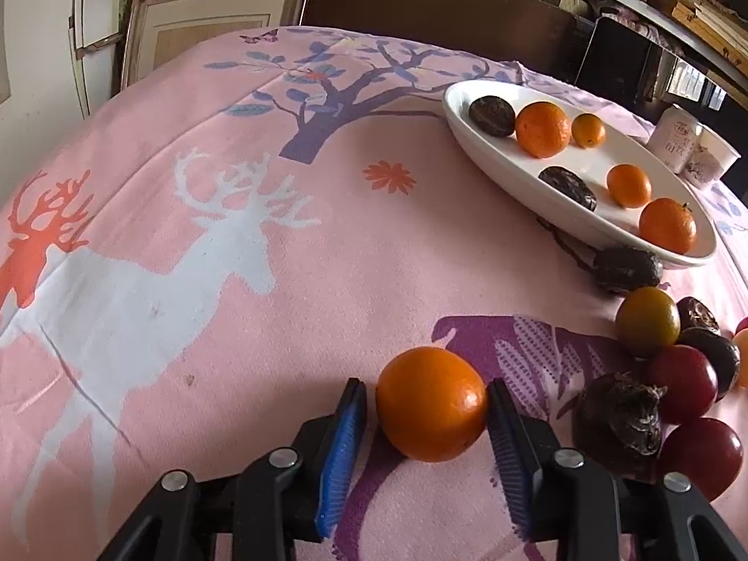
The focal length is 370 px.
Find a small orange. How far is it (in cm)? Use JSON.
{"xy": [431, 411], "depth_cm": 10.2}
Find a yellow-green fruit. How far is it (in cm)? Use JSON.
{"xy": [647, 321], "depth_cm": 15.5}
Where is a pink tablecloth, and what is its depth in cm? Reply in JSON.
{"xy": [202, 360], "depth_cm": 11.9}
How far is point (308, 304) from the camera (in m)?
0.15
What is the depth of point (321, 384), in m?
0.13
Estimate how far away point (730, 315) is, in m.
0.23
